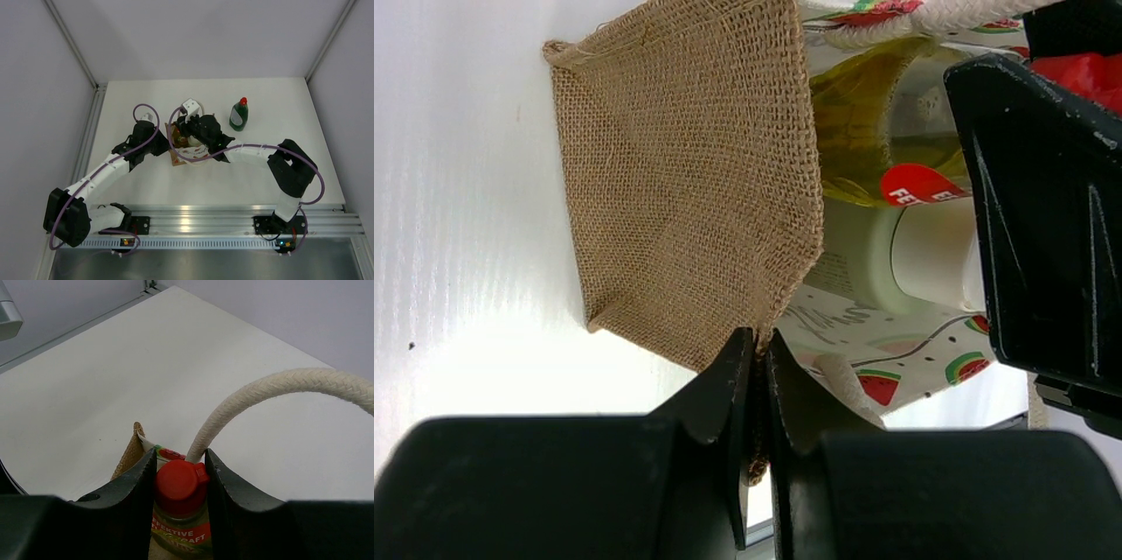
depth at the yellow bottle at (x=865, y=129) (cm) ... 15
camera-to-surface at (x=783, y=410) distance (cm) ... 8
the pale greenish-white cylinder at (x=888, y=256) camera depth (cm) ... 19
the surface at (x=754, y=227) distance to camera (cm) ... 14
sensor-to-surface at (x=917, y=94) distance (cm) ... 14
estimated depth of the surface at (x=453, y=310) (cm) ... 20
